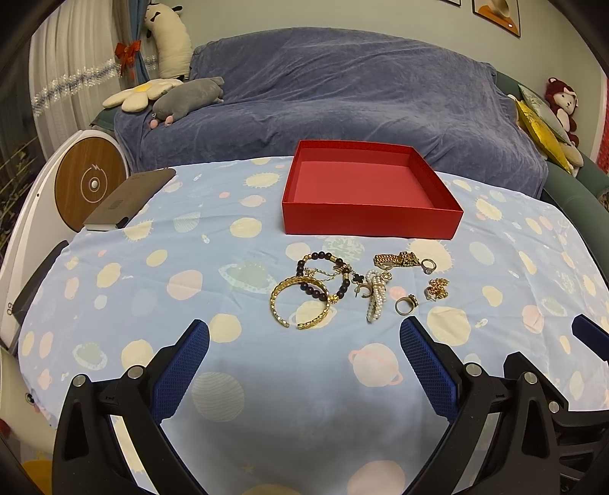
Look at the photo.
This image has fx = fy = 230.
Checking the empty red box at (371, 228) against the table at (160, 289), the farther from the camera turns out to be the empty red box.
From where the picture was taken, the blue-covered sofa at (342, 95) is about 975 mm away.
The estimated distance from the empty red box at (371, 228) to the table at (160, 289) is 276 mm.
When the spot at (412, 267) and the spot at (281, 126) are compared by distance to the camera, the closer is the spot at (412, 267).
The camera's distance to the spot at (460, 257) comes out to 274 mm.
The distance separating the spot at (412, 267) and the spot at (460, 257) is roughly 84 mm.
